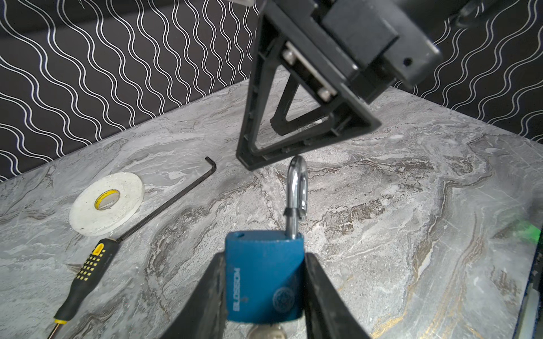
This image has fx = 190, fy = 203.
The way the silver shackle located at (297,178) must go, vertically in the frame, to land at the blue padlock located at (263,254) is down.
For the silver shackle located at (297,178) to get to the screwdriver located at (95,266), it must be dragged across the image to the left.
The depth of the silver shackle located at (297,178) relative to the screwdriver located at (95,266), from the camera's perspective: closer.
